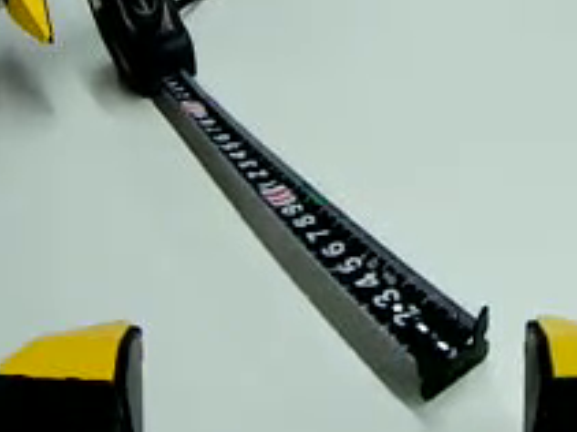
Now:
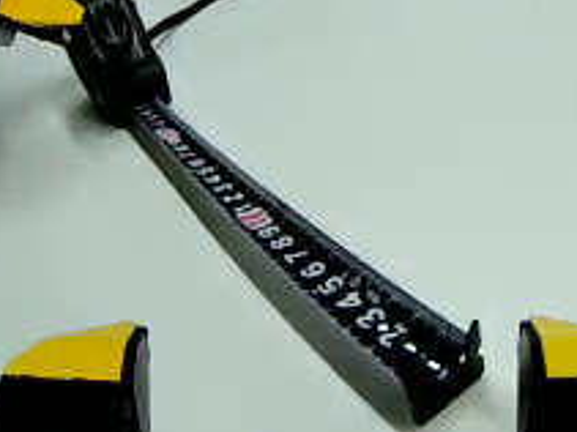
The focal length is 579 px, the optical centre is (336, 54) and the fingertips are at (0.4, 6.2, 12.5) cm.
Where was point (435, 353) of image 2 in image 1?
[445, 334]
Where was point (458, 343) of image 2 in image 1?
[466, 326]
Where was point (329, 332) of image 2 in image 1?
[347, 309]
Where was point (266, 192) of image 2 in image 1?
[290, 171]
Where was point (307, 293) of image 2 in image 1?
[328, 271]
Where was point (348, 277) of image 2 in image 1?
[367, 258]
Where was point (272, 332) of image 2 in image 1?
[291, 307]
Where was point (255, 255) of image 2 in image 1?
[278, 232]
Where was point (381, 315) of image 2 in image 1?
[396, 296]
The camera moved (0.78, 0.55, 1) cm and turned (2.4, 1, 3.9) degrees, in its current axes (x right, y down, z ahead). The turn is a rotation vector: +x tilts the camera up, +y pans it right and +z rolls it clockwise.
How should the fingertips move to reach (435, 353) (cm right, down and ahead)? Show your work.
In image 1: (445, 334)
Lens distortion: too large to triangulate
Depth ≈ 13.0 cm
Right of the camera ≈ 2.5 cm
Down from the camera ≈ 7.5 cm
Offset = (right, down, depth) - fingertips = (2.5, 7.5, 13.0) - (0.4, 6.2, 12.5) = (2.1, 1.3, 0.5) cm
If I closed now, would that point be between the fingertips? maybe
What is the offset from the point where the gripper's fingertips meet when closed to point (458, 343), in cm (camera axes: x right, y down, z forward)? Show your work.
In image 1: (466, 326)
Lens distortion: too large to triangulate
Depth ≈ 13.1 cm
Right of the camera ≈ 3.1 cm
Down from the camera ≈ 7.3 cm
Offset = (right, down, depth) - fingertips = (3.1, 7.3, 13.1) - (0.4, 6.2, 12.5) = (2.7, 1.1, 0.6) cm
If I closed now, would that point be between the fingertips? maybe
